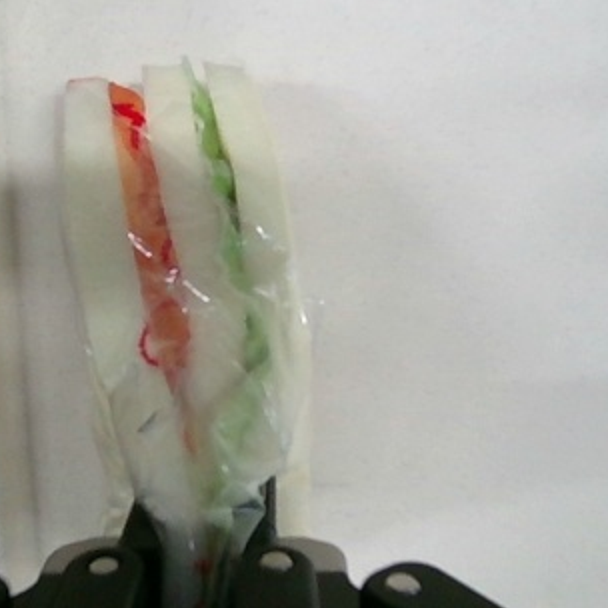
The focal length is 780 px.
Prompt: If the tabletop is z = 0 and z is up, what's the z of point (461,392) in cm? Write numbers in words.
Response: Zero centimetres.

